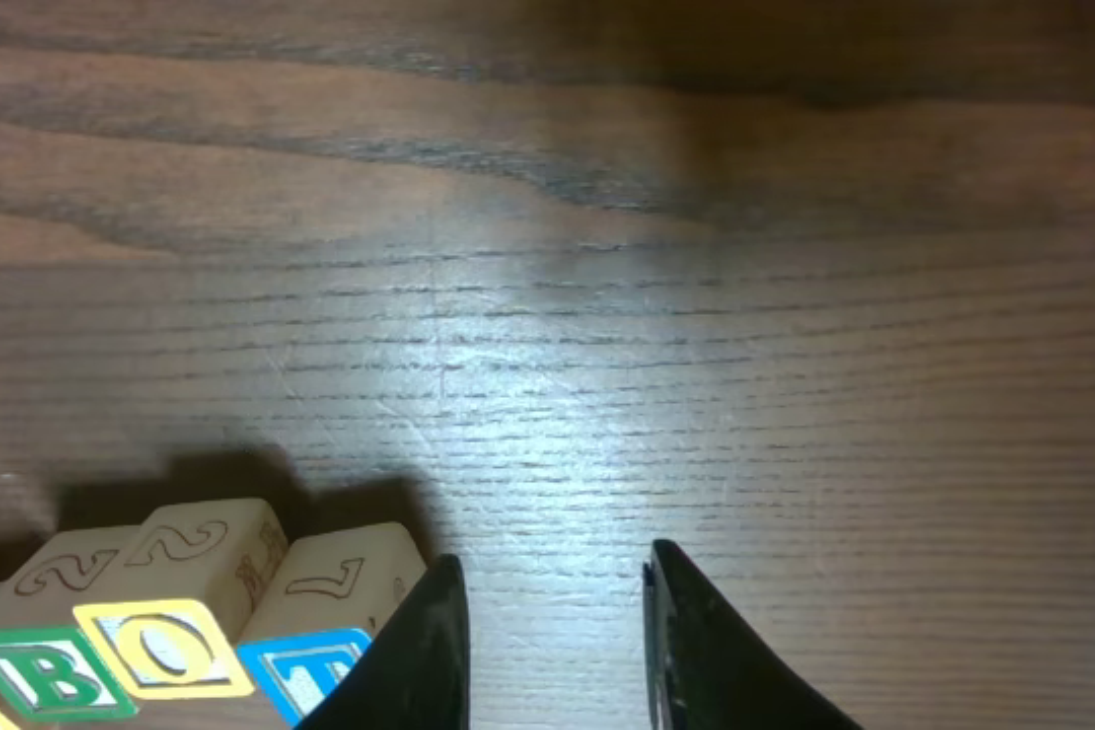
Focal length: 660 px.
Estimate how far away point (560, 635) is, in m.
0.167
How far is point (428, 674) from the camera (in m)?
0.068
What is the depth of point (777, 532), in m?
0.146
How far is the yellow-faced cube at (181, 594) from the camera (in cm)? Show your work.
True size ≈ 3.2 cm
Edge pixels: (104, 576), (252, 611)
Size in pixels = √((252 - 104)² + (611 - 576)²) = 152 px
Distance = focal length · true size / size in pixels = 660 · 3.2 / 152 = 13.9 cm
